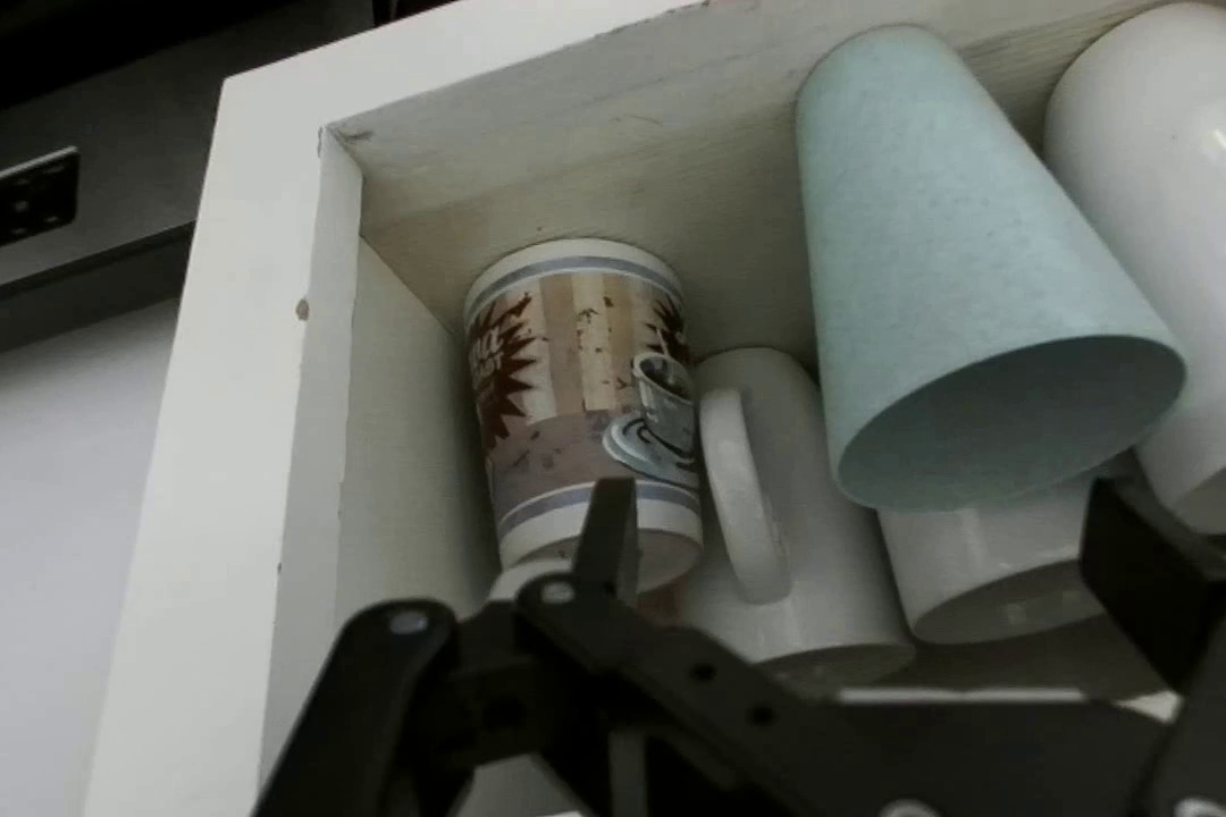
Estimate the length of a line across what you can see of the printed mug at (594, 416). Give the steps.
Real span ≈ 7.5 cm
Edges: (478, 428), (693, 406)
Apparent span = sqrt((693 - 478)^2 + (428 - 406)^2) = 216 px
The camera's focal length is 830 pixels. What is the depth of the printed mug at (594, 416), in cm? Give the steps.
Depth = focal length * real span / apparent span = 830 * 7.5 / 216 = 28.8 cm
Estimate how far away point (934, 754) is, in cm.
8.7
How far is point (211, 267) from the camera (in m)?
0.229
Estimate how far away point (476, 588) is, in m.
0.278
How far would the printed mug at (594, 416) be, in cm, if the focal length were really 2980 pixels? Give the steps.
Depth = focal length * real span / apparent span = 2980 * 7.5 / 216 = 103.5 cm
